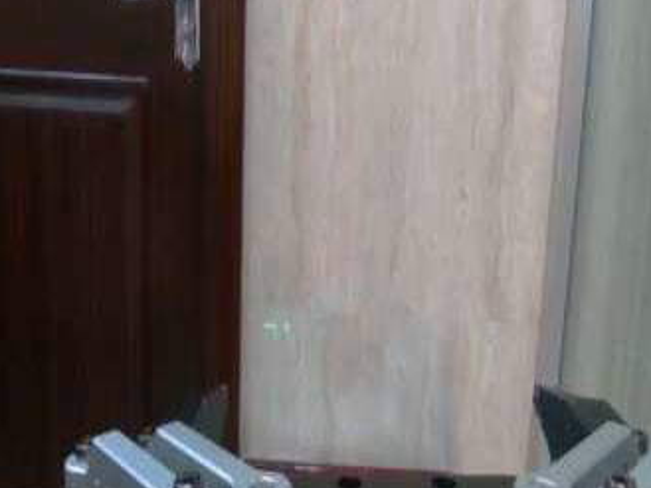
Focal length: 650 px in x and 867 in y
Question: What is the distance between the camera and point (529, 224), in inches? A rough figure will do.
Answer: 41 inches

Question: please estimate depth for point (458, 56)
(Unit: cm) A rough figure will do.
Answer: 100 centimetres

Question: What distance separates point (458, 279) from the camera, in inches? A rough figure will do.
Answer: 42 inches

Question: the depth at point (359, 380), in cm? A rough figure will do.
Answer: 110 centimetres

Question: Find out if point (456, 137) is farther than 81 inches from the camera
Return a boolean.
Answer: false

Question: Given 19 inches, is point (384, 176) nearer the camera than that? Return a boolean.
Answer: false

